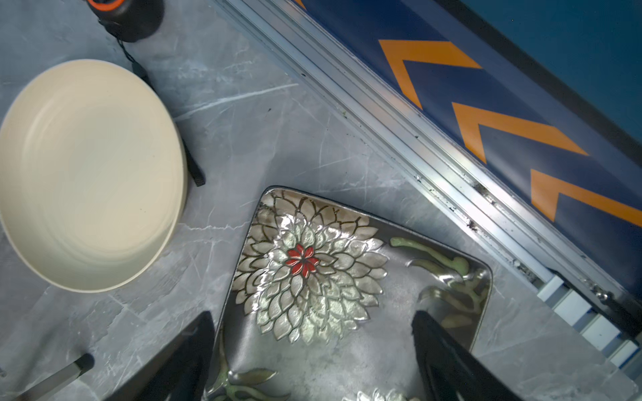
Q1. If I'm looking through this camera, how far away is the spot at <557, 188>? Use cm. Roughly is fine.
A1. That's 18 cm.

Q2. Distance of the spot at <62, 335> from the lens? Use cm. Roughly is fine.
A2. That's 24 cm.

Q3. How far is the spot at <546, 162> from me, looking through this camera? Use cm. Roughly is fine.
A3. 17 cm from the camera.

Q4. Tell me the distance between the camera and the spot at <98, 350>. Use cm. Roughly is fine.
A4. Roughly 24 cm from the viewpoint.

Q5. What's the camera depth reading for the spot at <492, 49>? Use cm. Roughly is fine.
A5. About 13 cm from the camera.

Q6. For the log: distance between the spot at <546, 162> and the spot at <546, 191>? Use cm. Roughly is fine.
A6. Best guess: 4 cm.

